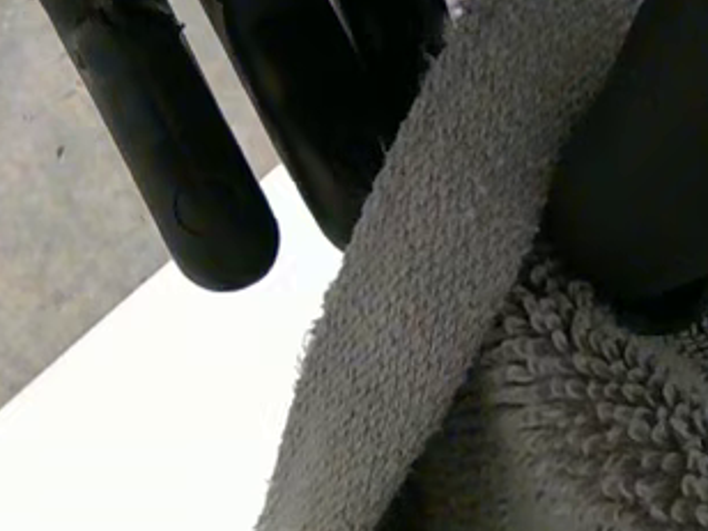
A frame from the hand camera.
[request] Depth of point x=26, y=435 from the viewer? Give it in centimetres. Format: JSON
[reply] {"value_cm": 55.2}
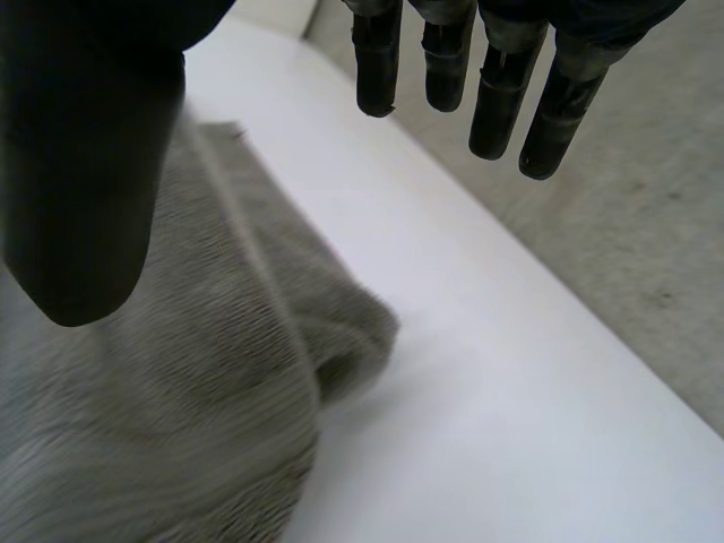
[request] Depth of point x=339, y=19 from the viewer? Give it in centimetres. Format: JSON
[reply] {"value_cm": 83.4}
